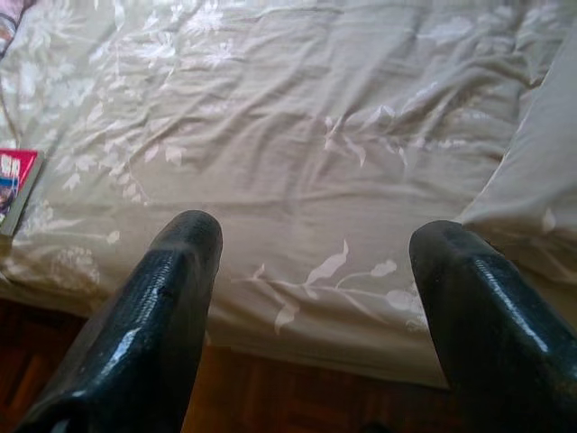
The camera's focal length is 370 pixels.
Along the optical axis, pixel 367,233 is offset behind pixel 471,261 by 382 millimeters.
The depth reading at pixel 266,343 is 492 millimeters.
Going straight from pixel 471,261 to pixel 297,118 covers 497 millimeters.
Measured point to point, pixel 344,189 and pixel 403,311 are 171 millimeters apart.
